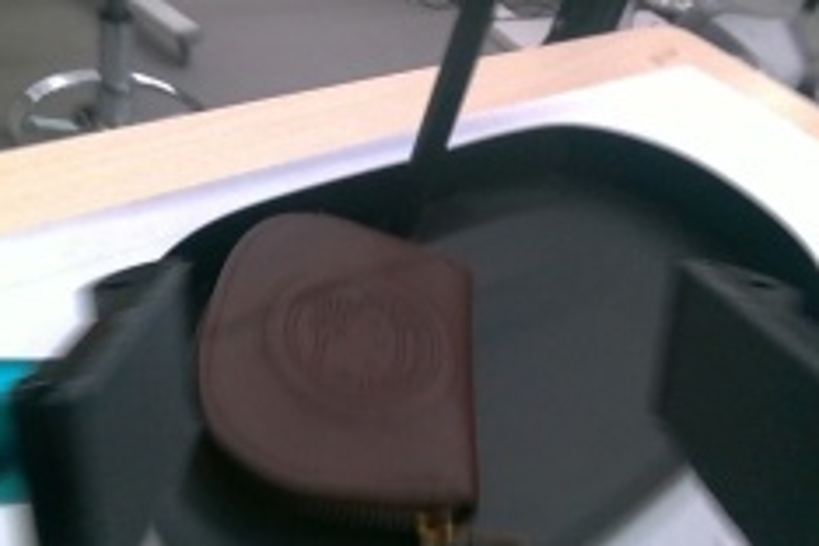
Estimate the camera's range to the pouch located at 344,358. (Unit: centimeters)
22.5 centimeters

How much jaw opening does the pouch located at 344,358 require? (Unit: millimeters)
83 millimeters

